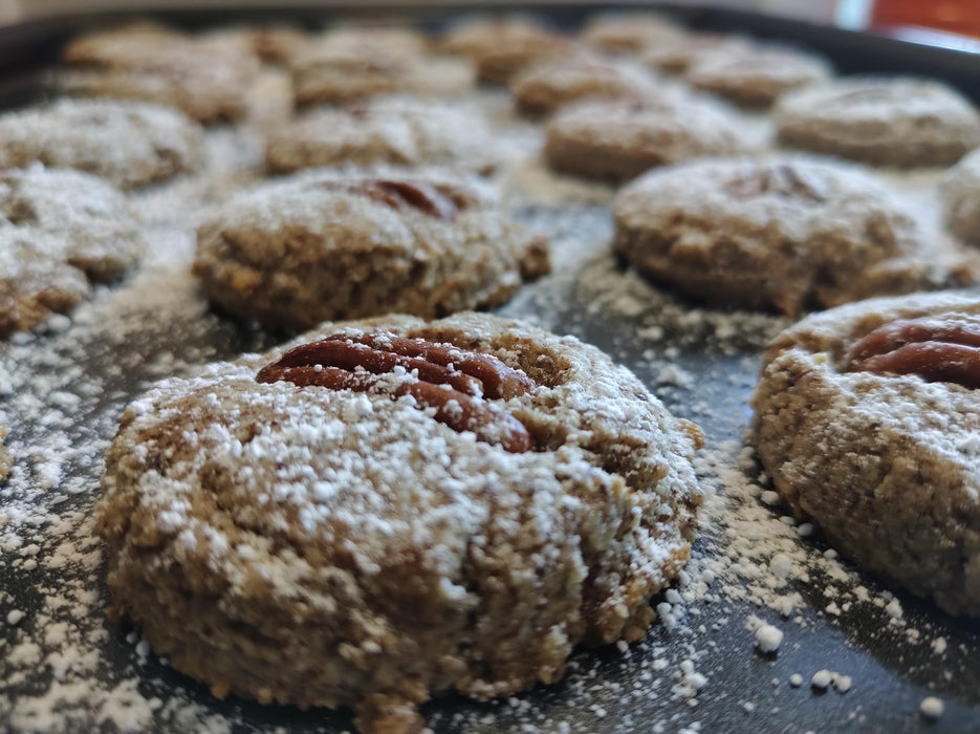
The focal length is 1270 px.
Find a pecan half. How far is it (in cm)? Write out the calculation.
Location: (426, 380)
Endpoints: (289, 350), (526, 392)
Span in pixels = sqrt((526 - 289)^2 + (392 - 350)^2) = 241 px
Physical span ≈ 2.7 cm
Distance = focal length * physical span / span in pixels = 1270 * 2.7 / 241 = 14.2 cm
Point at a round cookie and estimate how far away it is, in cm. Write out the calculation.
Location: (364, 249)
Endpoints: (197, 255), (546, 242)
Span in pixels = sqrt((546 - 197)^2 + (255 - 242)^2) = 349 px
Physical span ≈ 4.9 cm
Distance = focal length * physical span / span in pixels = 1270 * 4.9 / 349 = 17.8 cm
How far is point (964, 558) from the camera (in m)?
0.133
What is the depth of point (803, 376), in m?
0.151
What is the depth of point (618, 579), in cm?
13.3
